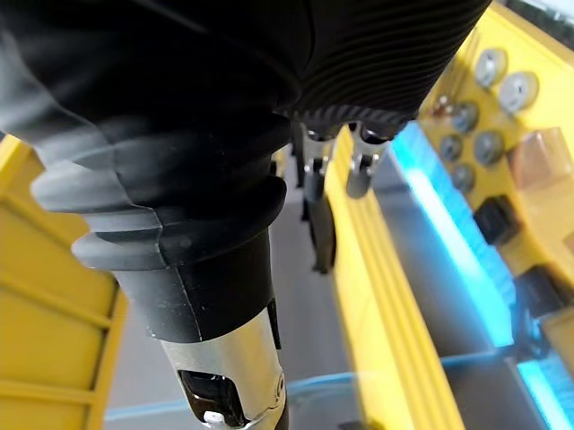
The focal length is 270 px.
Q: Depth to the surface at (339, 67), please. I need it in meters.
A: approximately 0.07 m
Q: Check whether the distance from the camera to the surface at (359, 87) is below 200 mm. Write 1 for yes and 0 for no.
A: 1
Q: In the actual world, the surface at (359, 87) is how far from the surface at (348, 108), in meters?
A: approximately 0.01 m
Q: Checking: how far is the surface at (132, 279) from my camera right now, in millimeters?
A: approximately 70 mm
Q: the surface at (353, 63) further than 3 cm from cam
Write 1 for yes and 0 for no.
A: 1
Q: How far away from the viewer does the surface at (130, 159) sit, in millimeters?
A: approximately 52 mm
